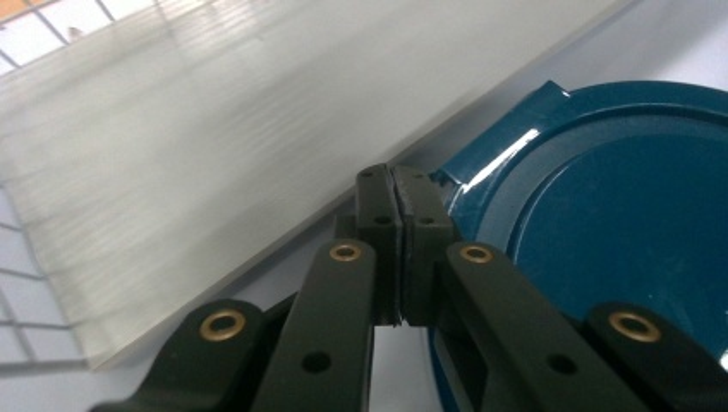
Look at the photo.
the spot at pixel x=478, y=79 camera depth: 18.3 centimetres.
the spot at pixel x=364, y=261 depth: 7.5 centimetres.
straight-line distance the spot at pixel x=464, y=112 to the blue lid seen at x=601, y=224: 10.5 centimetres.
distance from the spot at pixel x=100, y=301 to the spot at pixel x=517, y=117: 16.0 centimetres.
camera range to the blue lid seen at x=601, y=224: 9.3 centimetres.
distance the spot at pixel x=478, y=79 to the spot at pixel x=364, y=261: 14.2 centimetres.
